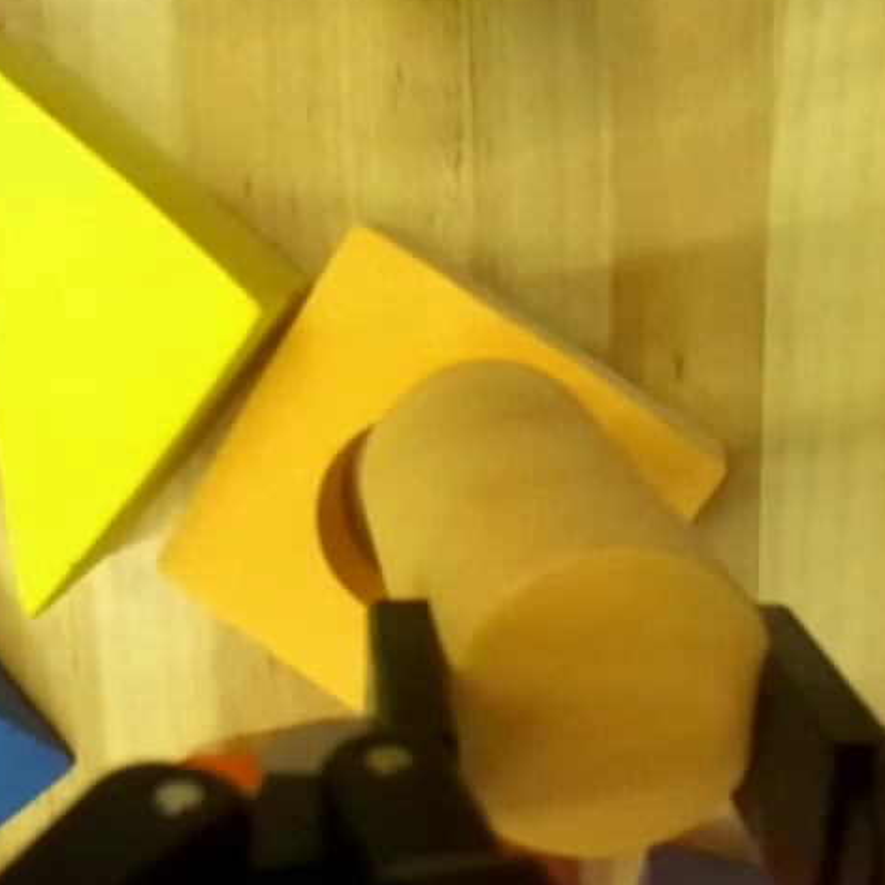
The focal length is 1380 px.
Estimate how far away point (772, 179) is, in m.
0.24
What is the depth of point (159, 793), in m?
0.12
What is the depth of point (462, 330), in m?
0.23
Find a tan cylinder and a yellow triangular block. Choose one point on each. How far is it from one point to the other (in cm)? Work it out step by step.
Tan cylinder: pixel (601, 631), depth ≈ 14.8 cm
Yellow triangular block: pixel (132, 292), depth ≈ 22.9 cm
Gap across the image ≈ 8.1 cm
Depth gap = 22.9 − 14.8 = 8.1 cm
Straight-line distance = √(gap across the image² + depth gap²) = √(8.1² + 8.1²) = 11.5 cm
